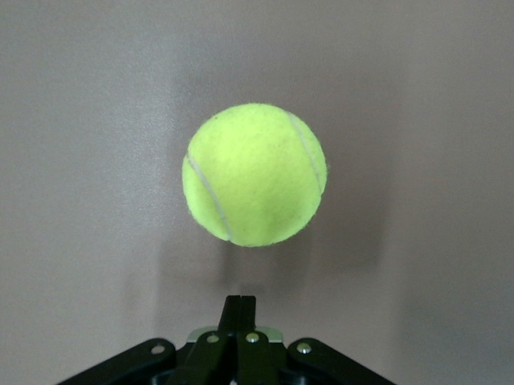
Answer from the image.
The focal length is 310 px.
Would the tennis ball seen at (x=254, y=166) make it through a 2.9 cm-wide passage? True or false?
false
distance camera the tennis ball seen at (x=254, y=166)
about 4.7 in
